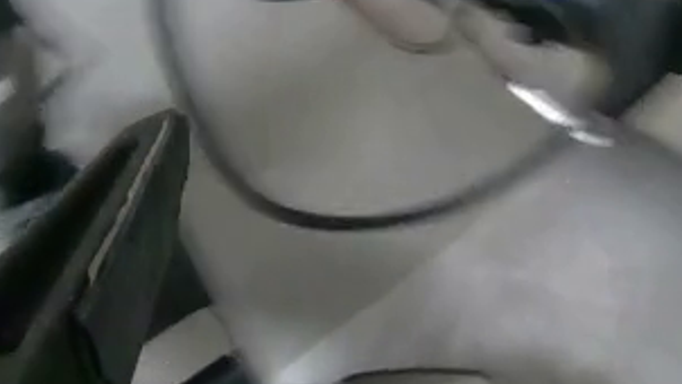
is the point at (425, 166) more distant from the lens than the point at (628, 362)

yes

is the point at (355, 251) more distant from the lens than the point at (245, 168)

yes

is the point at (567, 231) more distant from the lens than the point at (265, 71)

yes

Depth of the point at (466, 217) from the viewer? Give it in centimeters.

around 107.3 centimeters

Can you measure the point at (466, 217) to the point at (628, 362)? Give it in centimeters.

around 31.4 centimeters

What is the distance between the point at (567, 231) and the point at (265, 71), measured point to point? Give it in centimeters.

around 47.9 centimeters

